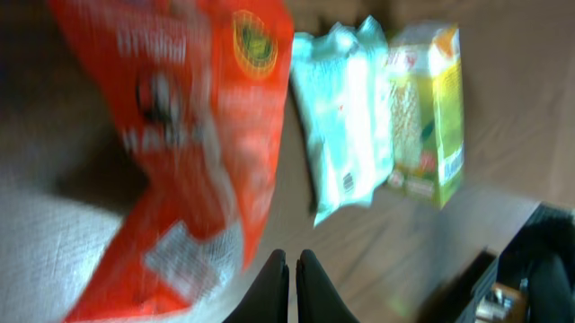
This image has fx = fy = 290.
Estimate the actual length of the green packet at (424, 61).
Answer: 13.3 cm
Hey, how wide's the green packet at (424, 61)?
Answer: 4.9 cm
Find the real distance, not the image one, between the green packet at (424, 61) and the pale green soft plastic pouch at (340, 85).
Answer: 5.8 cm
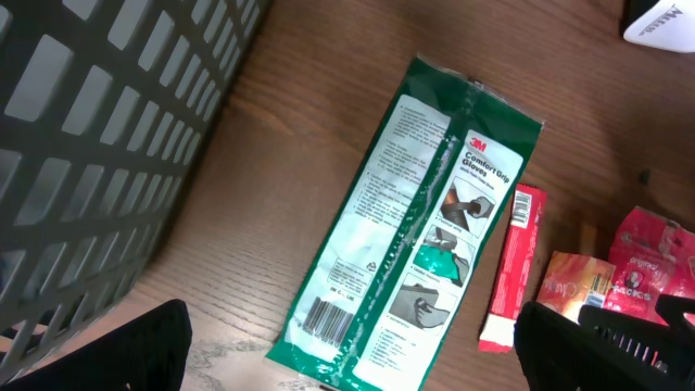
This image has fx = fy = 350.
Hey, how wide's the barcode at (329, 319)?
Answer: 3.6 cm
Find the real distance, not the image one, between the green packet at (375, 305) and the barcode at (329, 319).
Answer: 4.1 cm
